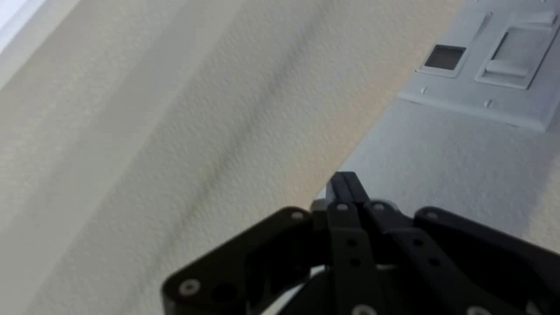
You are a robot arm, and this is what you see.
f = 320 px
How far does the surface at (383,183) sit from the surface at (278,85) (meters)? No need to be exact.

0.11

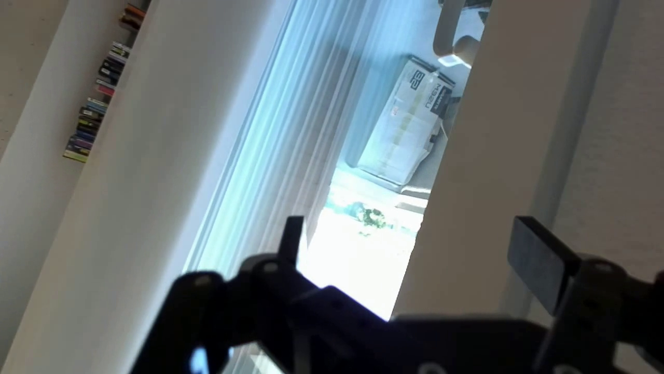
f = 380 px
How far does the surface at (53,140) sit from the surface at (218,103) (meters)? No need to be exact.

2.08

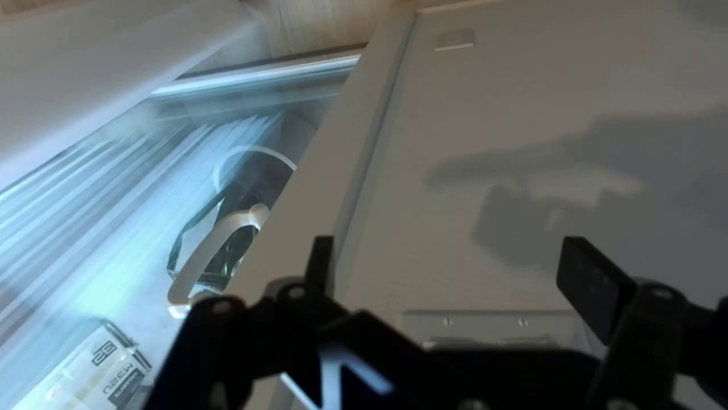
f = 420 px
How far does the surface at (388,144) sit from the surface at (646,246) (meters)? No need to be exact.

0.29

